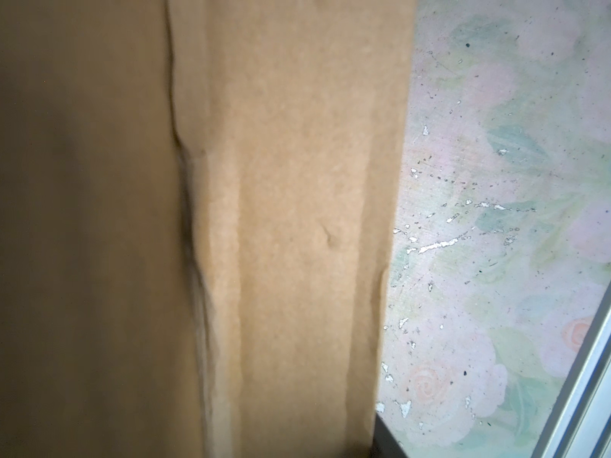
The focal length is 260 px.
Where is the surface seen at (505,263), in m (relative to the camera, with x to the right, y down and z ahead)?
(0.168, 0.029, 0.228)

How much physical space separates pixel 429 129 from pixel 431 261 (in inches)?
4.00

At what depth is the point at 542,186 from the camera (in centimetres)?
22.6

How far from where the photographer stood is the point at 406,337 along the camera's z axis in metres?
0.229

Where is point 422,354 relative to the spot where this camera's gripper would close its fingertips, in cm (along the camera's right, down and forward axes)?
(11.2, 4.8, 14.1)

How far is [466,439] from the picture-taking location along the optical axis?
9.23 inches

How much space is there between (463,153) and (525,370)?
0.609 feet

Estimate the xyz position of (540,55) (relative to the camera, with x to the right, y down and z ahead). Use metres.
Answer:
(0.177, -0.123, 0.222)

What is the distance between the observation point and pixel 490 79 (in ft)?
0.727

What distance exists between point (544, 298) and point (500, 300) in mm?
36

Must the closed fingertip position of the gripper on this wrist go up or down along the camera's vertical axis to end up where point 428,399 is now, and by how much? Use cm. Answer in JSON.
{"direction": "down", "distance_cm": 8.8}

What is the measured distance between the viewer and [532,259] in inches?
8.99

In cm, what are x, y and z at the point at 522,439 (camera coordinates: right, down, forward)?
(19.9, 18.0, 23.5)

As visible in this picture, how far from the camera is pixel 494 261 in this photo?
22.8cm

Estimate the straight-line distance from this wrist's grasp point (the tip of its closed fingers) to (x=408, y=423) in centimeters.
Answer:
20.9

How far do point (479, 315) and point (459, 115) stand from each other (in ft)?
0.514

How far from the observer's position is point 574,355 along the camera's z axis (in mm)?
233

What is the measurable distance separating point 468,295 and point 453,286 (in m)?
0.015

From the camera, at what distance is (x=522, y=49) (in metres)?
0.221

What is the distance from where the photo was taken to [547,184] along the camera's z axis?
0.226 meters

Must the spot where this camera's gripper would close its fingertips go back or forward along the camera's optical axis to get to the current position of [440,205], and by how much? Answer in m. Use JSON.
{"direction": "forward", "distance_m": 0.135}

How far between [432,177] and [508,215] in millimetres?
69
